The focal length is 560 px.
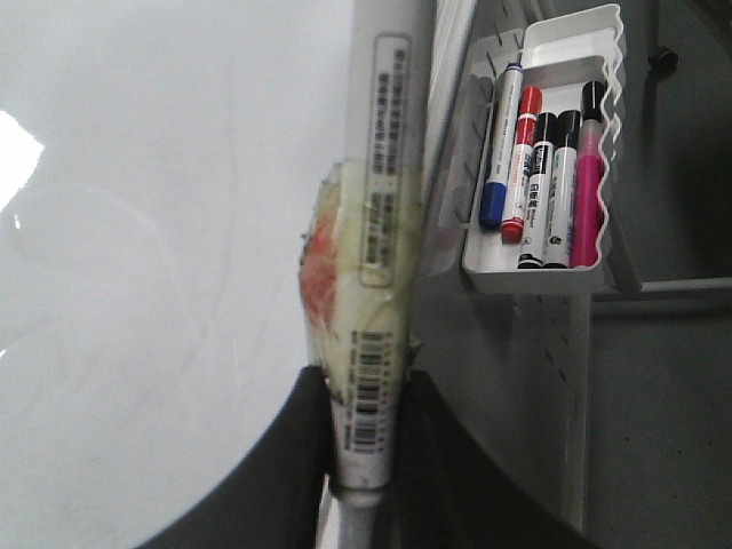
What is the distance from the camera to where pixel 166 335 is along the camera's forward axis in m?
0.173

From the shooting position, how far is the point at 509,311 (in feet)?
1.477

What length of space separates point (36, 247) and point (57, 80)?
6.5 centimetres

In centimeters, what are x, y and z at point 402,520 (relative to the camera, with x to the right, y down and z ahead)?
(0.6, 4.7, 10.0)

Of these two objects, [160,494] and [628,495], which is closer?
[160,494]

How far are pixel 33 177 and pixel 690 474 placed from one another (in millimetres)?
913

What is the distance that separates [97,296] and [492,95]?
1.211ft

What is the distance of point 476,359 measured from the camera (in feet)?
1.269

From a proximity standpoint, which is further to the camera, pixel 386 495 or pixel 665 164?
pixel 665 164

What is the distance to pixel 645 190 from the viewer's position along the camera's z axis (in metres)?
1.101

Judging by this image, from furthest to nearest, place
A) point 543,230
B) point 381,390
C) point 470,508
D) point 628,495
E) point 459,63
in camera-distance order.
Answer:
point 628,495 > point 543,230 > point 459,63 > point 381,390 > point 470,508

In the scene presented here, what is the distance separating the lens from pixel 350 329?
3.76 inches

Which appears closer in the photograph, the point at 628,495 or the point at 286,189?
the point at 286,189

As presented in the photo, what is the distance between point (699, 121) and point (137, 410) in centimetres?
125.8

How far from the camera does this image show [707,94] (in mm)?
1168

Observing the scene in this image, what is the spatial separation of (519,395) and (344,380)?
0.387 metres

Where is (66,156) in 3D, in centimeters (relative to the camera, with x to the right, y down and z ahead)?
(-9.9, -3.2, 18.8)

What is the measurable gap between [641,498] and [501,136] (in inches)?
25.91

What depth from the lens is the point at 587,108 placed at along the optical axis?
41.6cm

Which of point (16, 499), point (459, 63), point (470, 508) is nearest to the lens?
point (470, 508)

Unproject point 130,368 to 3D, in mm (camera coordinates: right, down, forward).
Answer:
(-69, 34, 166)

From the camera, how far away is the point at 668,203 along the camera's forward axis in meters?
1.064

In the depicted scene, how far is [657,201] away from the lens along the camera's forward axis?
42.35 inches
